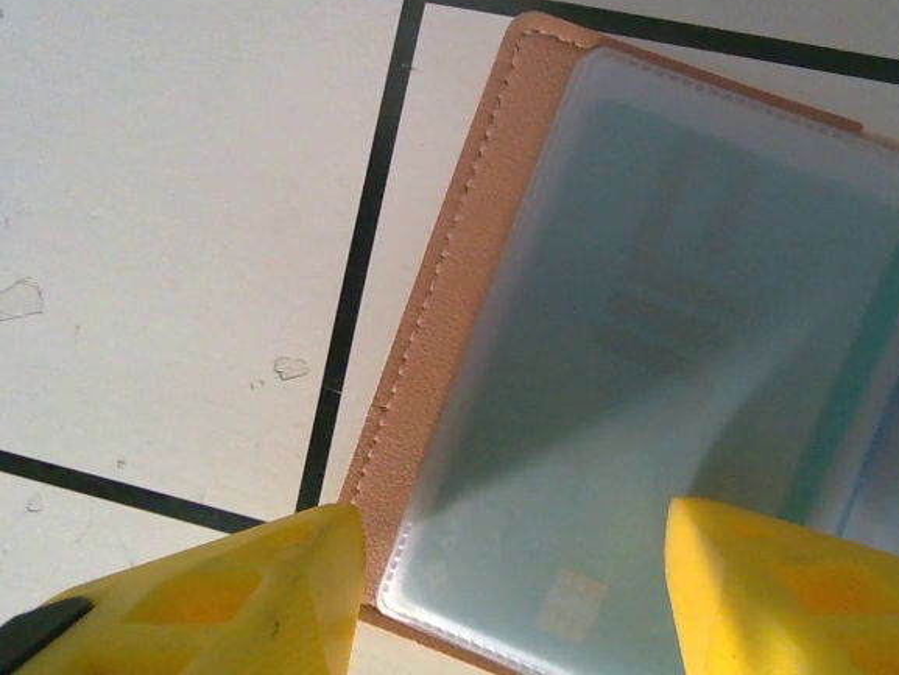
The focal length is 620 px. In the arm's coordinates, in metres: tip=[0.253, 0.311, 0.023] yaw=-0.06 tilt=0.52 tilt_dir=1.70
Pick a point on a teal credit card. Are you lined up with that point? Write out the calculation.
Teal credit card: at (697, 300)
Where the gripper would land: (514, 525)
Gap right in the picture: about 0.028 m
Gap up in the picture: about 0.034 m
Picture right, in the arm's axes = (cos(yaw), sin(yaw)) = (cos(-0.06), sin(-0.06)) = (0.998, -0.060)
Picture up, in the arm's axes = (-sin(yaw), cos(yaw)) = (0.060, 0.998)
Move = gap right * picture right + gap up * picture up = 0.028 * (0.998, -0.060) + 0.034 * (0.060, 0.998) = (0.030, 0.032) m
Target = tip + move = (0.253, 0.311) + (0.030, 0.032) = (0.283, 0.343) m
Distance to move = sqrt(0.030^2 + 0.032^2) = 0.044 m
Lined up (within 0.02 m)? 0.044 >= 0.02, so no
